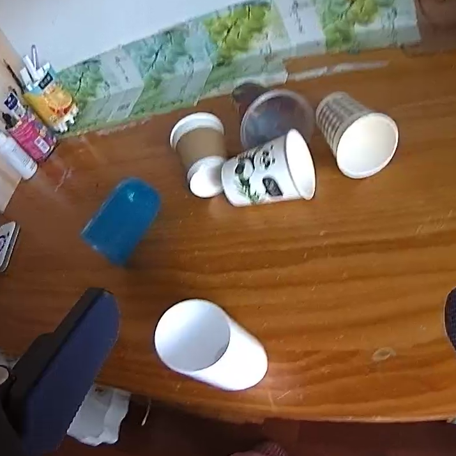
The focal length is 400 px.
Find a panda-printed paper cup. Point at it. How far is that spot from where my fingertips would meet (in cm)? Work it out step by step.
Where the fingertips would meet: pixel (287, 284), depth ≈ 12.9 cm
Panda-printed paper cup: pixel (272, 172), depth ≈ 38.8 cm
Forward = object depth − fingertip depth = 38.8 − 12.9 = 25.9 cm
Right of the fingertips ≈ -1.2 cm
Down from the fingertips ≈ -4.0 cm
Total distance = √(forward² + right² + down²) = √(25.9² + (-1.2)² + (-4.0)²) = 26.2 cm
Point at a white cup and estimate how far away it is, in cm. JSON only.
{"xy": [198, 342], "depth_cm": 26.8}
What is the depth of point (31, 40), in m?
0.658
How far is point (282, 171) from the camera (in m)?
0.383
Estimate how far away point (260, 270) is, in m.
0.387
